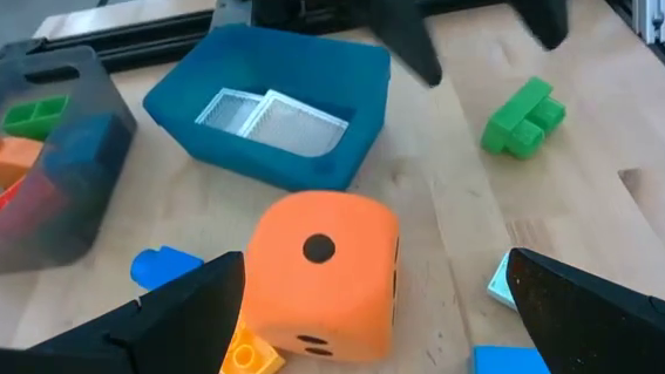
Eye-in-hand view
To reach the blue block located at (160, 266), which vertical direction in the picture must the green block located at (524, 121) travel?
down
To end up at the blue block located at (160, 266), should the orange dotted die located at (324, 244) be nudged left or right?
left
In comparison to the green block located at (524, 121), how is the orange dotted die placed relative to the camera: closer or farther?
closer
